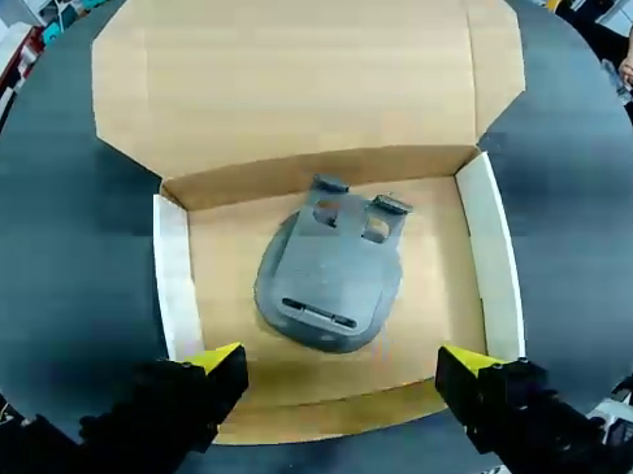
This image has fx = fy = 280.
[request] The spot at x=297, y=74 — depth in cm? Use a full sentence.
[reply] Judging by eye, the spot at x=297, y=74 is 11.9 cm from the camera.
[request] Taking depth into account, what's the distance between the spot at x=131, y=300 and the spot at x=516, y=212 in cm? Use a full sentence.
[reply] The spot at x=131, y=300 and the spot at x=516, y=212 sit about 29.5 cm from each other.
[request] Give me the depth of the spot at x=329, y=194. Measure in cm. Use a full sentence.
[reply] From the lens, the spot at x=329, y=194 is about 15.4 cm away.
[request] What depth would a depth sensor at the camera report for the spot at x=209, y=330 in cm? Use a full sentence.
[reply] Judging by eye, the spot at x=209, y=330 is 15.6 cm from the camera.
